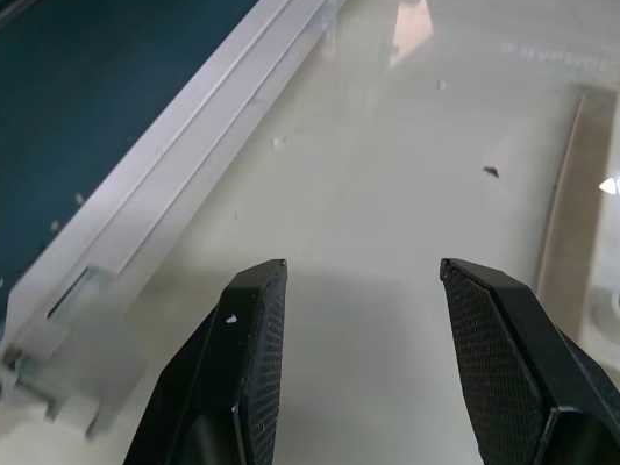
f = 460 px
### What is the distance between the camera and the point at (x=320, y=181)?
~6.5 inches

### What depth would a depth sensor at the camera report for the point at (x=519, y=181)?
~6.4 inches

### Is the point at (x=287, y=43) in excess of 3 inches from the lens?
Yes

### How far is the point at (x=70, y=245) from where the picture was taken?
~4.4 inches

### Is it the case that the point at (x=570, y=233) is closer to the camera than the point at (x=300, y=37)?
Yes

